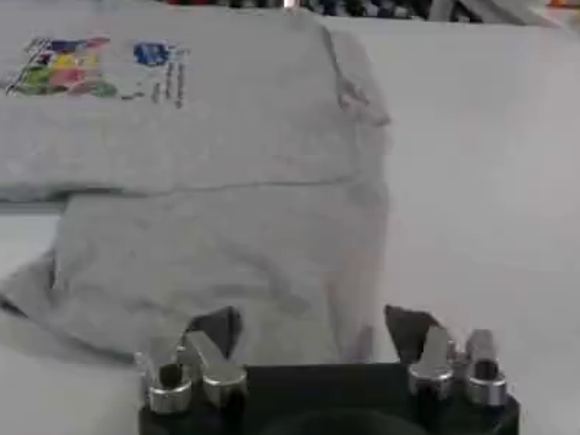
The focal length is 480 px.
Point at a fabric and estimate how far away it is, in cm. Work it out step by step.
Pixel: (264, 251)
Opposite edges: (41, 257), (380, 242)
Span in pixels = √((380 - 41)² + (257 - 242)²) = 339 px
Actual span ≈ 18.7 cm
Depth = focal length · actual span / span in pixels = 480 · 18.7 / 339 = 26.5 cm
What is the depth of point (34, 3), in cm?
54.8
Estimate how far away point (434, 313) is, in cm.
24.8
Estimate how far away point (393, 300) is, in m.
0.252
